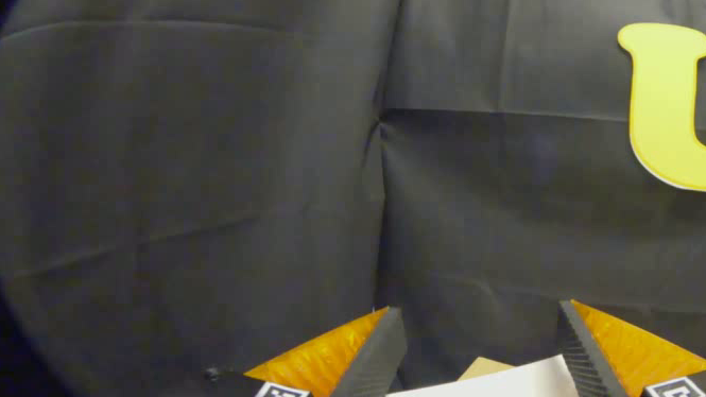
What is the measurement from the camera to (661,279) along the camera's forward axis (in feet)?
1.355

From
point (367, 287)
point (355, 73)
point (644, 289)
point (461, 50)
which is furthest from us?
point (367, 287)

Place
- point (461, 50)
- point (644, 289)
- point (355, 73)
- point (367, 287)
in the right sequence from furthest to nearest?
point (367, 287)
point (355, 73)
point (461, 50)
point (644, 289)

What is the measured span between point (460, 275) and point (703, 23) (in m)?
0.779

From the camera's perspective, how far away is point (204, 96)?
0.555 m

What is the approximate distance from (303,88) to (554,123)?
49.4 cm

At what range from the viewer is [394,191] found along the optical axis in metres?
0.773

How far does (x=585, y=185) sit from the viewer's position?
1.618ft

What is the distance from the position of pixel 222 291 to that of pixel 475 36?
0.783 metres

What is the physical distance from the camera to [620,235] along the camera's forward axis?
46.3 centimetres

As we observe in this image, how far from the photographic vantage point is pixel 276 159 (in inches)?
25.68

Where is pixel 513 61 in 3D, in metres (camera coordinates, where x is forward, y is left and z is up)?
(0.544, -0.293, 0.302)

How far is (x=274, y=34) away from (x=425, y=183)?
477 millimetres

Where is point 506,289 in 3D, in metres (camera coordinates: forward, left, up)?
(0.634, -0.306, -0.225)

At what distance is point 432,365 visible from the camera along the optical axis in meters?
0.826

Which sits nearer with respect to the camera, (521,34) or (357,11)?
(521,34)

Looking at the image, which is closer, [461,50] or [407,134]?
[461,50]

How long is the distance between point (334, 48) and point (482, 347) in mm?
840

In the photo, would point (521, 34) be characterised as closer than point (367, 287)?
Yes

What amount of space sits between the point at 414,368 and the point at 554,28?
1046 millimetres

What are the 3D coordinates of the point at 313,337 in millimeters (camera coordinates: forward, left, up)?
(752, 119, -369)

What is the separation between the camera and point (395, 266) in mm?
816

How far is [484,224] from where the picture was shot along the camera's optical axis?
0.646 m
